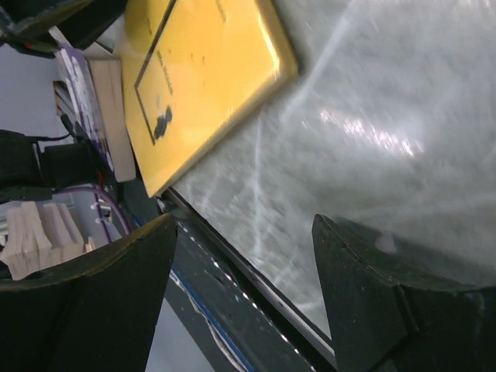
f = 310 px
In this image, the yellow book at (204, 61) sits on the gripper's left.
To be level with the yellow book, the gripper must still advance 9.2 cm.
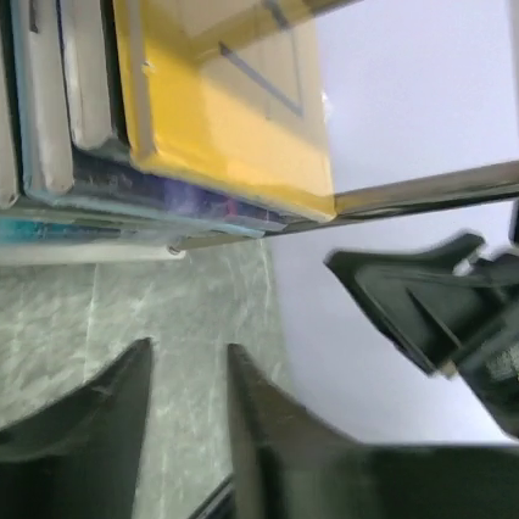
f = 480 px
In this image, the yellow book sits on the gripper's right.
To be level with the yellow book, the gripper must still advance 11.7 cm.
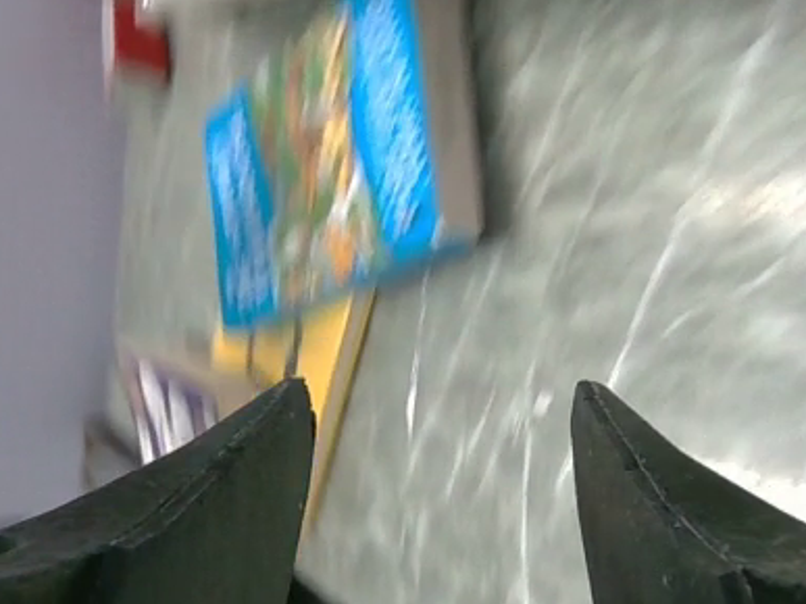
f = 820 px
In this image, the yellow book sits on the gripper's left.
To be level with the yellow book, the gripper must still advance 17.2 cm.
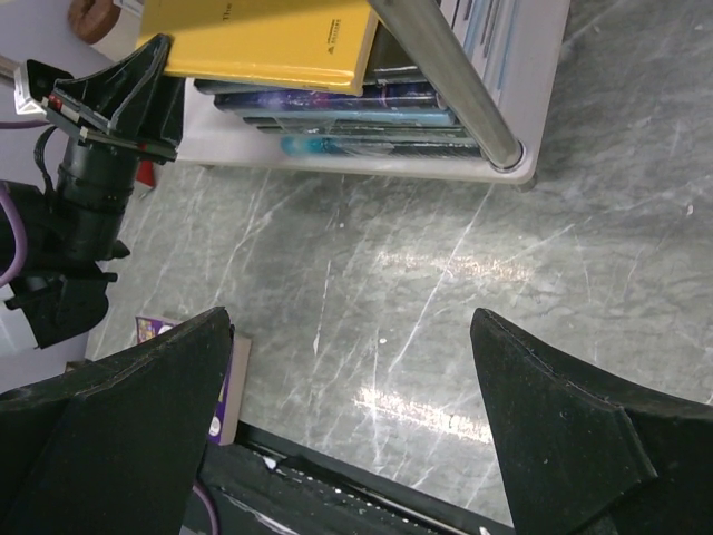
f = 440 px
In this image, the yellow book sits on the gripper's left.
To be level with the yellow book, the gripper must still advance 20.9 cm.
